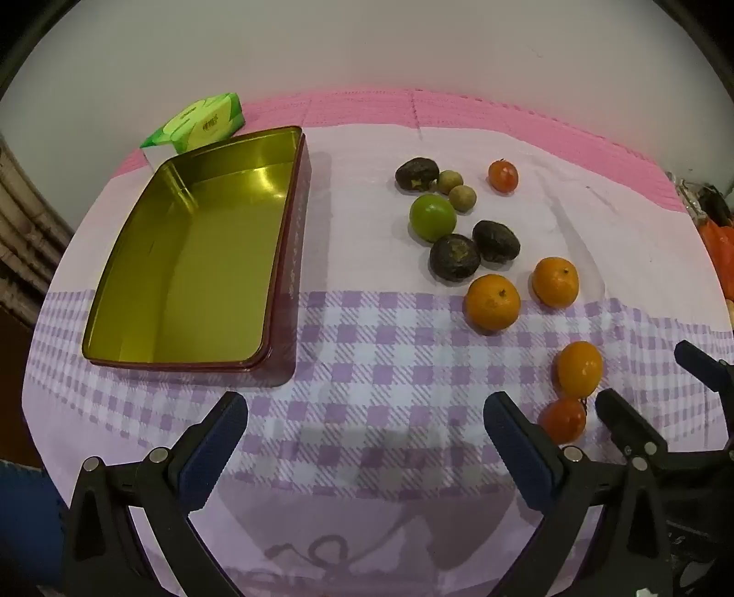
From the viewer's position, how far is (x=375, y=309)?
19.4 centimetres

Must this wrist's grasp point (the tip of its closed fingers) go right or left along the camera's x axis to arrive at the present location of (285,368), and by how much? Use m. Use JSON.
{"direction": "left", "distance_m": 0.047}

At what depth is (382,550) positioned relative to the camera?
0.414ft

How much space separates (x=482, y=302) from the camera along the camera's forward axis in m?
0.17

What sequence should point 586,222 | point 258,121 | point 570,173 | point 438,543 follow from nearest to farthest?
point 438,543 → point 586,222 → point 570,173 → point 258,121

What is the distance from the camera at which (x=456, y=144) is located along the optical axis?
0.28 meters

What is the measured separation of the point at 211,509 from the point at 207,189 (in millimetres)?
309

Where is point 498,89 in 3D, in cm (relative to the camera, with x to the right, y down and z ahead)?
(22.9, -38.2, 33.0)

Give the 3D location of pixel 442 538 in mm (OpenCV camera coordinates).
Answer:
(47, 139, 128)

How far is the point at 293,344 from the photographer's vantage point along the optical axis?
0.18m

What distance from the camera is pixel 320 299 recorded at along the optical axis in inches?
7.84

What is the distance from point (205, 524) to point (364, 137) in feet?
1.33

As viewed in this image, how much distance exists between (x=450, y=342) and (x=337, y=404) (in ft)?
0.28

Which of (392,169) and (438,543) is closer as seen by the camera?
(438,543)

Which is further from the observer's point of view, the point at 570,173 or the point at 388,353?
the point at 570,173

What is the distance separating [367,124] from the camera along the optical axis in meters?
0.31

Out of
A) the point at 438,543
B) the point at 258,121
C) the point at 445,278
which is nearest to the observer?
the point at 438,543

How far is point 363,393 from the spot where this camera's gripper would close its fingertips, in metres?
0.04

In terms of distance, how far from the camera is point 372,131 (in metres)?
0.30

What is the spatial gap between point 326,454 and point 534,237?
247 mm

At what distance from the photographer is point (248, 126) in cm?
33.6

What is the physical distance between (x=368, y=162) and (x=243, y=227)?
14.5 cm

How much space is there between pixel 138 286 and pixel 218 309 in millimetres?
109

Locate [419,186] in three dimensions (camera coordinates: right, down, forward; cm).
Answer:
(5.0, -11.5, 23.6)

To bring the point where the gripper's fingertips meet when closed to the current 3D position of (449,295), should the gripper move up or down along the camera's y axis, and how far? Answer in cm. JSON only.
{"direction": "up", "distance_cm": 4.7}

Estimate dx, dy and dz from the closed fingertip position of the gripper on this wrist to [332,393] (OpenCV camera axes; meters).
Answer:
(-0.020, 0.015, 0.040)

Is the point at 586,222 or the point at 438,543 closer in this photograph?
the point at 438,543
